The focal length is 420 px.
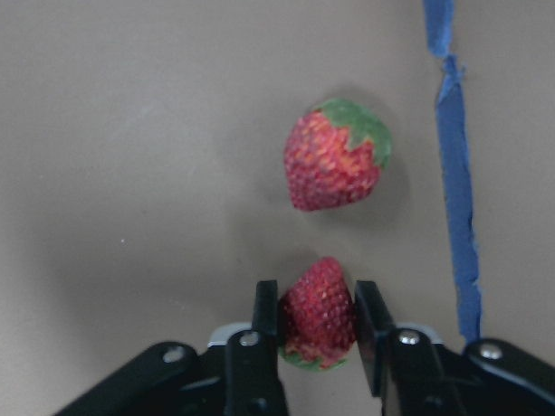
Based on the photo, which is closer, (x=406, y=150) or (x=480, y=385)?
(x=480, y=385)

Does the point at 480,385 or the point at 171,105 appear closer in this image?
the point at 480,385

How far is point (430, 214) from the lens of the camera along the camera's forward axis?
0.153m

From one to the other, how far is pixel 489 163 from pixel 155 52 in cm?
12.0

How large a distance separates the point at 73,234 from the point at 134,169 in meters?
0.035

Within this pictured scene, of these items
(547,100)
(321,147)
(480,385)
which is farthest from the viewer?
(547,100)

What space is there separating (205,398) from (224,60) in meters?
0.101

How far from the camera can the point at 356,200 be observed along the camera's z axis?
0.417 ft

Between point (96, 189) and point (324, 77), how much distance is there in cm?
8.9

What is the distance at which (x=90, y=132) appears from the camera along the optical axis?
0.147 metres

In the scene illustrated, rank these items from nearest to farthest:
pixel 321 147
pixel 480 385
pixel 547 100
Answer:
pixel 480 385
pixel 321 147
pixel 547 100

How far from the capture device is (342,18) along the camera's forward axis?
13.5 cm

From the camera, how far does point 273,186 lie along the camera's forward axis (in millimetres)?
151

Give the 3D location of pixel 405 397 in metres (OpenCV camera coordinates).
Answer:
(0.025, 0.037, 0.082)

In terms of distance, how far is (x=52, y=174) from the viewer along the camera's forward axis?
0.152 meters

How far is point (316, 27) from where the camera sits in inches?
5.35

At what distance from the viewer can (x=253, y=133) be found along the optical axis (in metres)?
0.146

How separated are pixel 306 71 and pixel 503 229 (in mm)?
92

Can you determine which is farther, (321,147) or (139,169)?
(139,169)

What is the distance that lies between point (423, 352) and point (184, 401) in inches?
2.36

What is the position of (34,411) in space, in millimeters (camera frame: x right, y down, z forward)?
(-104, 87, 182)

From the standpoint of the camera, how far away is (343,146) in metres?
0.119

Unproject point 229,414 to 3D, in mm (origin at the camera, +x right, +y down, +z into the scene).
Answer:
(-9, 39, 79)
